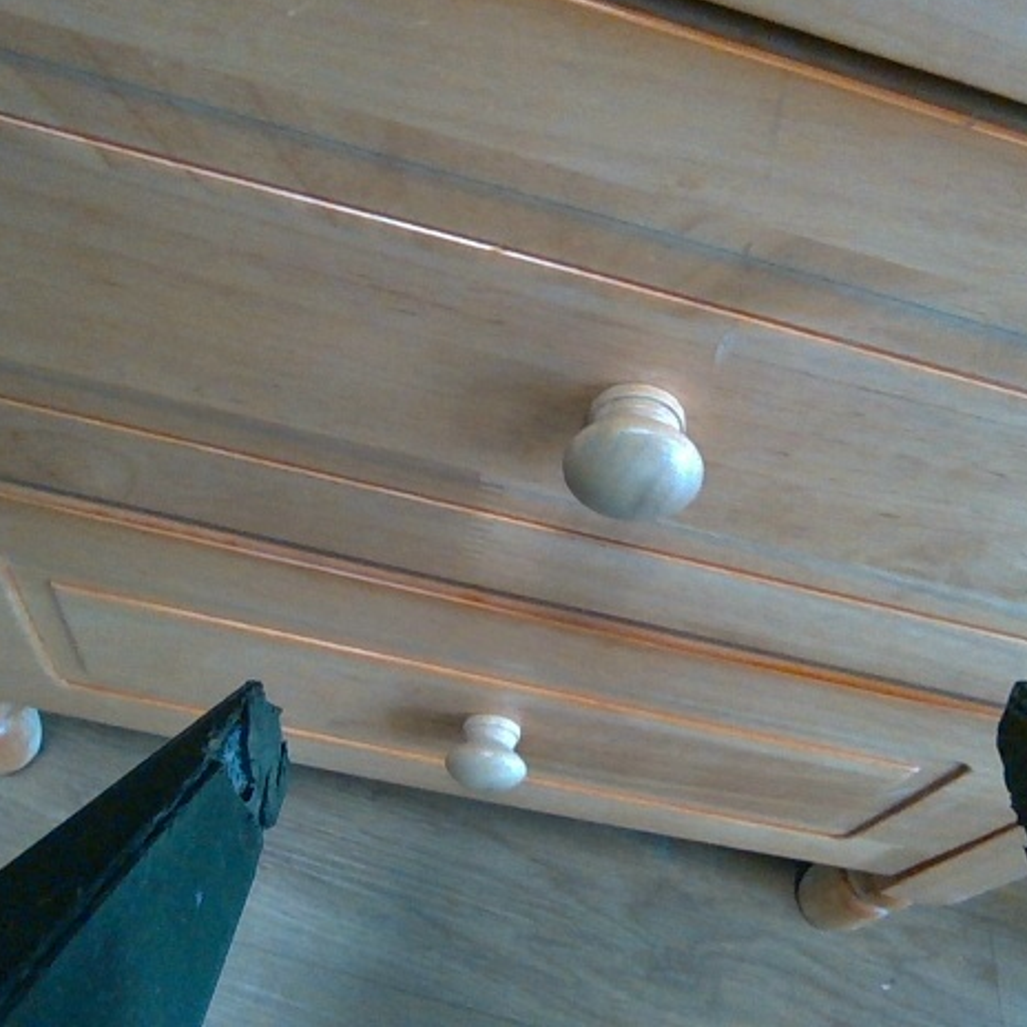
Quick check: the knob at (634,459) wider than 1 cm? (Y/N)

Y

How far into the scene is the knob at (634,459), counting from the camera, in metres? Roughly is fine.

0.15 m

